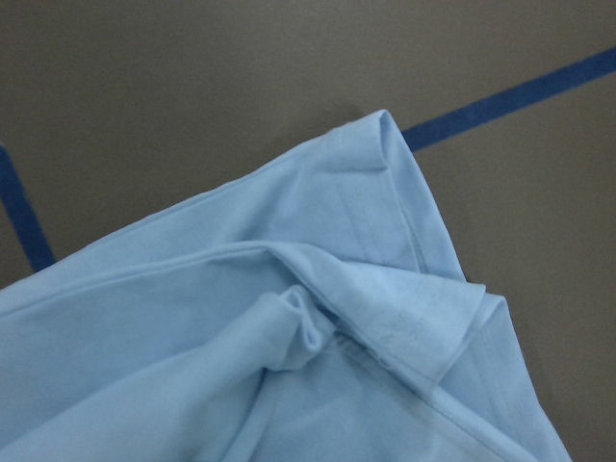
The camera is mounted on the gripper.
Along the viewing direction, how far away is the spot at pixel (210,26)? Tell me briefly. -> The camera is 177 millimetres from the spot at pixel (210,26).
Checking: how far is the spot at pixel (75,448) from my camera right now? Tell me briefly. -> That's 148 millimetres.
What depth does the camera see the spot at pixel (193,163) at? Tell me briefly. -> About 178 millimetres from the camera.
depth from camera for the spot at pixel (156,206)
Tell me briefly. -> It's 178 millimetres away.
